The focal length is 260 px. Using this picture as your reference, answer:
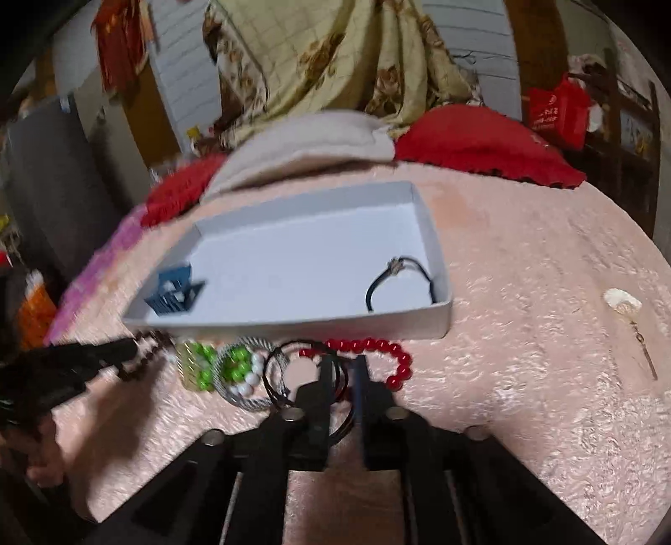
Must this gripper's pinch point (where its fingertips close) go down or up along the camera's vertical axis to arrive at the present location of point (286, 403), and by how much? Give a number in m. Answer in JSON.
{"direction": "down", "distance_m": 0.028}

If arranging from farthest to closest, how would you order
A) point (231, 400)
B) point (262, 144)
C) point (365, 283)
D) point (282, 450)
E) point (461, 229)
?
point (262, 144) → point (461, 229) → point (365, 283) → point (231, 400) → point (282, 450)

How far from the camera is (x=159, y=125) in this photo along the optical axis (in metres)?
0.944

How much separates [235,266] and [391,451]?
271 millimetres

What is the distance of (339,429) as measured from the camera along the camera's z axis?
0.136 m

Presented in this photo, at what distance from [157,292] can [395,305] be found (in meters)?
0.267

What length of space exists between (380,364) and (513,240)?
0.194 metres

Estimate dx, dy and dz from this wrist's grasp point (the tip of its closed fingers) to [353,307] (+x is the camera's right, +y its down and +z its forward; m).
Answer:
(0.011, -0.029, 0.074)

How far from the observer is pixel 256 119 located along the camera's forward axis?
2.742 feet

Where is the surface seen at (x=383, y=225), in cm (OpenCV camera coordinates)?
(5.1, -8.1, 27.9)

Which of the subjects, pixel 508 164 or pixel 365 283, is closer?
pixel 365 283

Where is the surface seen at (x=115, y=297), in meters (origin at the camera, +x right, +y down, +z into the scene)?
(-0.383, -0.001, 0.324)

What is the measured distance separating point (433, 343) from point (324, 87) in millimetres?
969

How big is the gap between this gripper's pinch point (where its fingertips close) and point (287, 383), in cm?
4.4

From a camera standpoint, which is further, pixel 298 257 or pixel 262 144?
pixel 262 144

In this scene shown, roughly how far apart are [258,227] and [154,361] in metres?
0.227

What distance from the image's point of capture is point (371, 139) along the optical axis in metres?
0.381

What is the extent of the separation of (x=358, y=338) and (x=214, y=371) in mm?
107

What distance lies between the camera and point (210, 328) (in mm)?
186

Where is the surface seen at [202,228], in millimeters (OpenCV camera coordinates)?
(-218, -112, 365)

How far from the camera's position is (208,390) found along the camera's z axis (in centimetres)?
17.3

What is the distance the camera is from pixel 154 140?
1.003 meters

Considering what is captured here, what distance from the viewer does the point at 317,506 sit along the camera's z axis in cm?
10.5

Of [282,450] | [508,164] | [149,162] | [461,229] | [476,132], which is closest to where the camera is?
[282,450]

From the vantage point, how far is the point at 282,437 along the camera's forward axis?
0.222 feet

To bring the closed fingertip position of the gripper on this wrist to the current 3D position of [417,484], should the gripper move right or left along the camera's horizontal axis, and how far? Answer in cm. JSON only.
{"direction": "right", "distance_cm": 1.8}

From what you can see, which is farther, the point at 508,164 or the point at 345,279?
the point at 508,164
